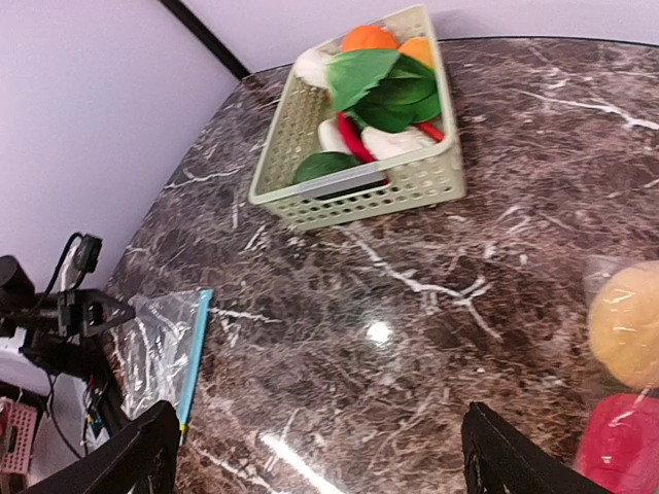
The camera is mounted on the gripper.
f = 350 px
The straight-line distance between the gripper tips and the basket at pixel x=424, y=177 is 9.6 in.
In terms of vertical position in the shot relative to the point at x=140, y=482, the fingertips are further up.
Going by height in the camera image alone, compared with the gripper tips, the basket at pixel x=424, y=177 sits higher.
